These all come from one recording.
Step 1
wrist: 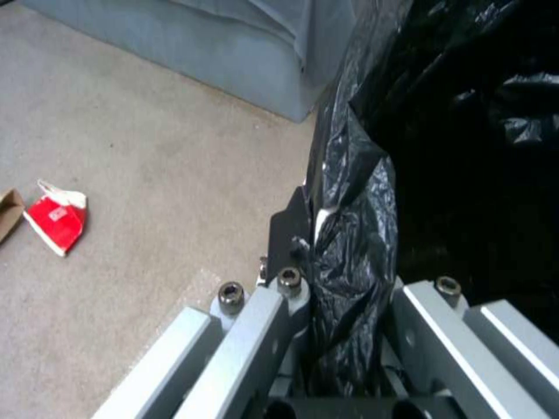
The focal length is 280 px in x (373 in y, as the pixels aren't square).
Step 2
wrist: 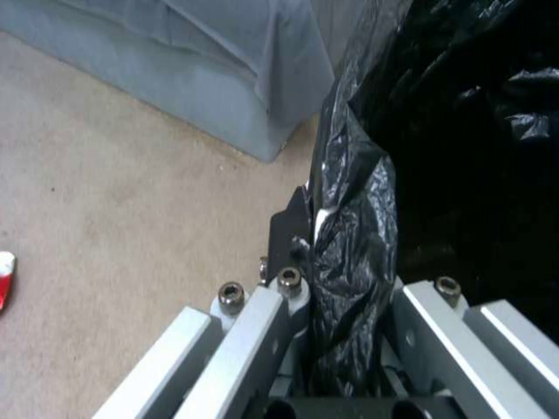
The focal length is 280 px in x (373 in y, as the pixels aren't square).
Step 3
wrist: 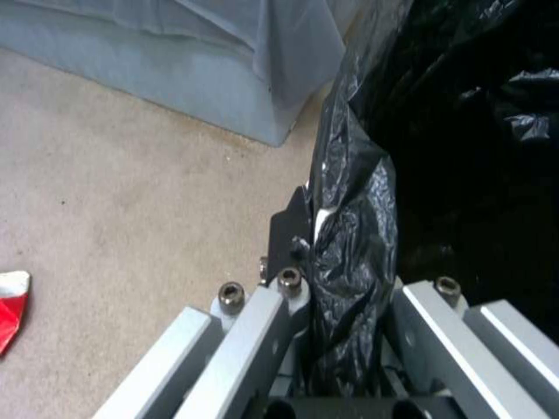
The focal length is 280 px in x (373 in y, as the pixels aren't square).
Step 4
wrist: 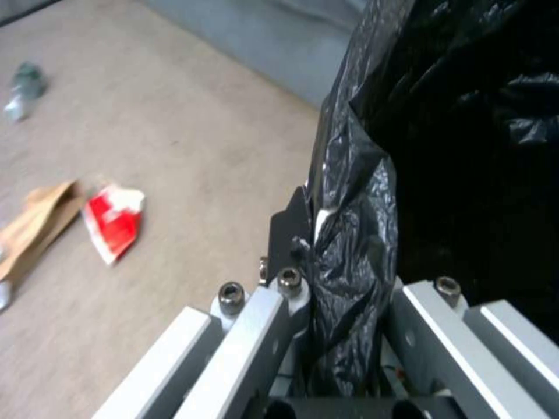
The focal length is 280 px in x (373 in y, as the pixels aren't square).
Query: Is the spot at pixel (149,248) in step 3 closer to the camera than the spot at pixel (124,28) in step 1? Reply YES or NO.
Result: YES.
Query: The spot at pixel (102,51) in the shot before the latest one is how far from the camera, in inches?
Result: 28.3 inches.
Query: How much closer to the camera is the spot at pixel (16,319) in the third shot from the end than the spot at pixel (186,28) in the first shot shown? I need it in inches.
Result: 10.9 inches.
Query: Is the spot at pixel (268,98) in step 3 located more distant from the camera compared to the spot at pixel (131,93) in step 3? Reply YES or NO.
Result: NO.
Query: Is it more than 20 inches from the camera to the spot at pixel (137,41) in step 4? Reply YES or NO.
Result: YES.
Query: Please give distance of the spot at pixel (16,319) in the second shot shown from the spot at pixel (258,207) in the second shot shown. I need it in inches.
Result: 17.6 inches.
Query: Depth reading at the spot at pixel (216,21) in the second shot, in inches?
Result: 19.5 inches.
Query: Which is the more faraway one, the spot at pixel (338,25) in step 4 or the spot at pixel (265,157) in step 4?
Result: The spot at pixel (265,157) in step 4.
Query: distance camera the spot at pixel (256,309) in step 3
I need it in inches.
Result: 3.4 inches.
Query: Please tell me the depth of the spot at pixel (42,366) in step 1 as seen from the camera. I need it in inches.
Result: 17.9 inches.
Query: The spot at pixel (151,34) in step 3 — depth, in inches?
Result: 22.9 inches.
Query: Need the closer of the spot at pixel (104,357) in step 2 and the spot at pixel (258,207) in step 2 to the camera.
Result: The spot at pixel (104,357) in step 2.
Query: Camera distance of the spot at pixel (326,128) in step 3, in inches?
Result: 4.9 inches.
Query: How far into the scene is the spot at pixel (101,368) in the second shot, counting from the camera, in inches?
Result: 17.4 inches.
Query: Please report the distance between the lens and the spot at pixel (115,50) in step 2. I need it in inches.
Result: 28.2 inches.
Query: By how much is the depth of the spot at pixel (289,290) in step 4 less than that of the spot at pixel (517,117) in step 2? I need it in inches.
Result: 3.1 inches.
